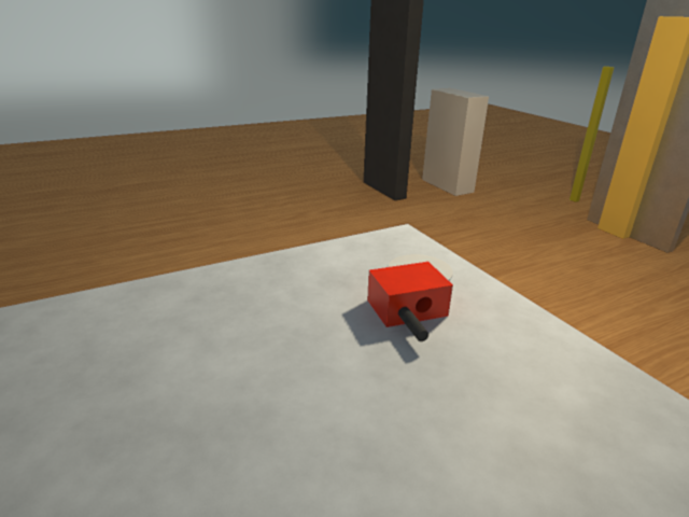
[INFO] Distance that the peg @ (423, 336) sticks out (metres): 0.052
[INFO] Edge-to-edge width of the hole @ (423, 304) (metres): 0.023
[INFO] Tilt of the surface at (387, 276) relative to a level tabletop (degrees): 0
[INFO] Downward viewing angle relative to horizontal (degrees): 27
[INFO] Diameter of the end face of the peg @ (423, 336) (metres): 0.015
